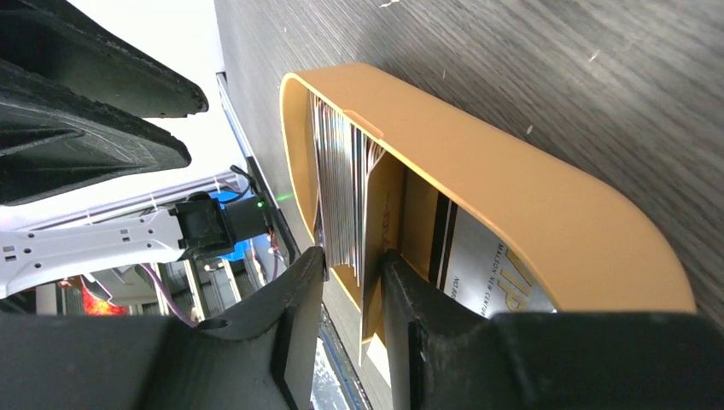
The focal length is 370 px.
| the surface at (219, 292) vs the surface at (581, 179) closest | surface at (581, 179) |
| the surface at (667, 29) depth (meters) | 0.075 |
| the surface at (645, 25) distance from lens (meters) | 0.078 |
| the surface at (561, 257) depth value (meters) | 0.069 |
